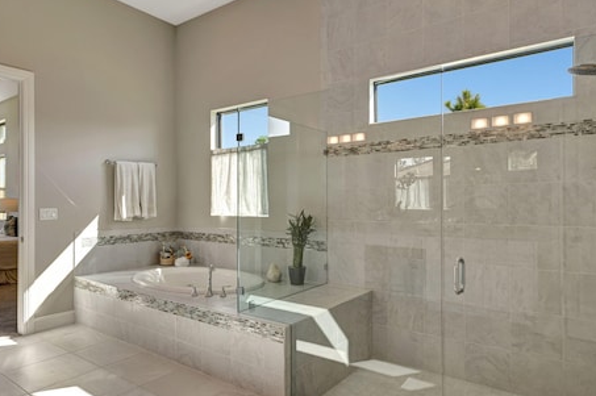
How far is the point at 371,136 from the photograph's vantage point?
298 centimetres

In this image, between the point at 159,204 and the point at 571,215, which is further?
the point at 159,204

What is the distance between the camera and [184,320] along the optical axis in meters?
2.90

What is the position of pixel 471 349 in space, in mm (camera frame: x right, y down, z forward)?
(1035, 909, 2473)

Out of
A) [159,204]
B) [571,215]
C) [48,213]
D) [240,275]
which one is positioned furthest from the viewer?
[159,204]

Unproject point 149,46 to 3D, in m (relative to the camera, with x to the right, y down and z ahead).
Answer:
(-1.70, -1.72, 4.51)

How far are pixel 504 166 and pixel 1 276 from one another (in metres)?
6.22

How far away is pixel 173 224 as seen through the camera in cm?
471

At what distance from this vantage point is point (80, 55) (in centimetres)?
390

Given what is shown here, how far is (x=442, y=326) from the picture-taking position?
255cm

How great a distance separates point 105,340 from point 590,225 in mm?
3569

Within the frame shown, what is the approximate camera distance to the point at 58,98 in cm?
371

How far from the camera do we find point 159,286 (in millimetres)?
3395

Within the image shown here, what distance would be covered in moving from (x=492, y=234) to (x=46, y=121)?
3.79 m

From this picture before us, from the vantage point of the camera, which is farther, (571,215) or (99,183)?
(99,183)

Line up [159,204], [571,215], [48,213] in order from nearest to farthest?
[571,215]
[48,213]
[159,204]

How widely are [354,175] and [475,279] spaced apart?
1.07 meters

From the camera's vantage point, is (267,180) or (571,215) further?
(267,180)

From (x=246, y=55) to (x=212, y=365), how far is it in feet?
9.69

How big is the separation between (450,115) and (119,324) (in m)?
3.07

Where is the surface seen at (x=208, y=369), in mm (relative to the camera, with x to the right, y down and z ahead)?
(-626, 1187, 2749)

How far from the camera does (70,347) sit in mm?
3155

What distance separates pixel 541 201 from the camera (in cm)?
236
